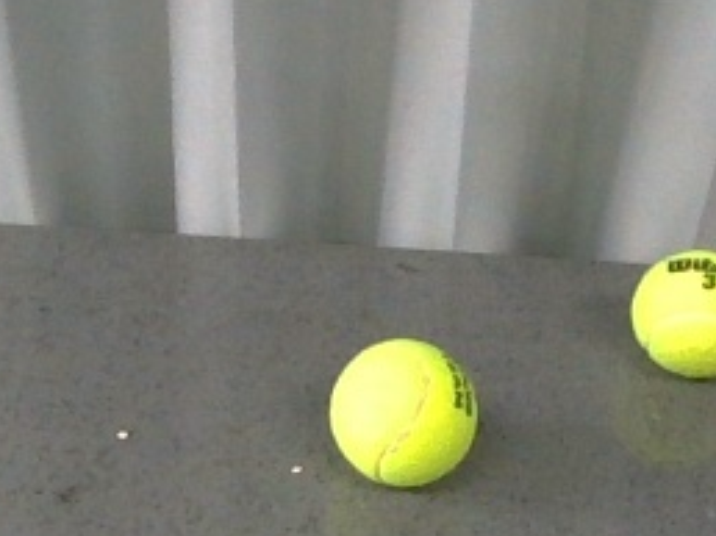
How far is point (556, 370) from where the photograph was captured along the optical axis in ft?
1.995

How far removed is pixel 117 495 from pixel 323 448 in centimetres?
10.1

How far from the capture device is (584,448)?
550mm

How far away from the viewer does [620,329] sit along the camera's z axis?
0.652 metres

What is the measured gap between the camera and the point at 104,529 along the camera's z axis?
47.3 centimetres

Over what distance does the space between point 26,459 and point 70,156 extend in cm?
25.9

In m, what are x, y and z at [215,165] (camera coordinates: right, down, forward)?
(-0.090, -0.064, 0.692)

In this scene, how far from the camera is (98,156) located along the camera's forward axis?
71.6cm

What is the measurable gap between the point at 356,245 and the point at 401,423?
25.2cm

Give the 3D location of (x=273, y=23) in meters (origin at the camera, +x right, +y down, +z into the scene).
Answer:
(-0.049, -0.141, 0.645)

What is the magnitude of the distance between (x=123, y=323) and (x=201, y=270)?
0.240ft

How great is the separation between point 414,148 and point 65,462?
0.295 metres

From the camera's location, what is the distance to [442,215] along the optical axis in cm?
70.4

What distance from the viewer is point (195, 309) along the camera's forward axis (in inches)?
24.94

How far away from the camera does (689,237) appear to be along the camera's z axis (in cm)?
71.6

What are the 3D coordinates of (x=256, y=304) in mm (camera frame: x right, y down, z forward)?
(-59, 21, 645)

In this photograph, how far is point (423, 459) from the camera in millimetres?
483
